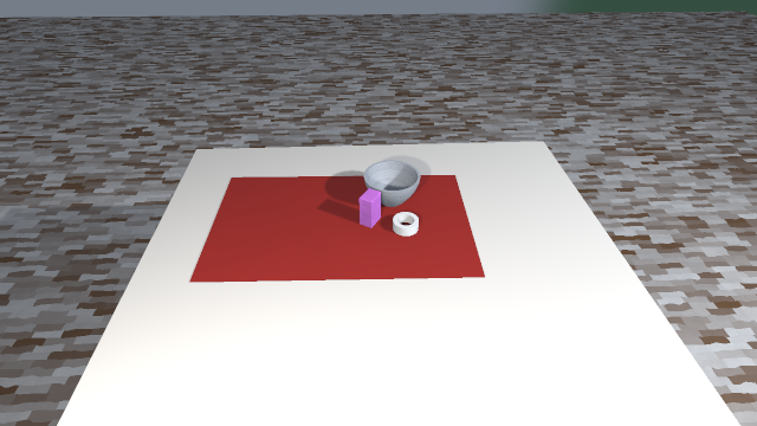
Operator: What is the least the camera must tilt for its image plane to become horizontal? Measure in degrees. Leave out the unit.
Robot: 51
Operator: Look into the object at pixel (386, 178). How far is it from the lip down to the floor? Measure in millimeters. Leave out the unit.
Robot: 57
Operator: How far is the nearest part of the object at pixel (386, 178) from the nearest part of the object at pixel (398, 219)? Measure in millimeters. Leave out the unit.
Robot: 23
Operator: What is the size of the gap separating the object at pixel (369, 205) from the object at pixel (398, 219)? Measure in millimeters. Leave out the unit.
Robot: 31
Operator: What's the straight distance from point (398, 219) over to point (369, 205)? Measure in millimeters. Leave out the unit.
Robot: 67
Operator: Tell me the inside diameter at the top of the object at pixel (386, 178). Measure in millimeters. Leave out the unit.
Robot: 102
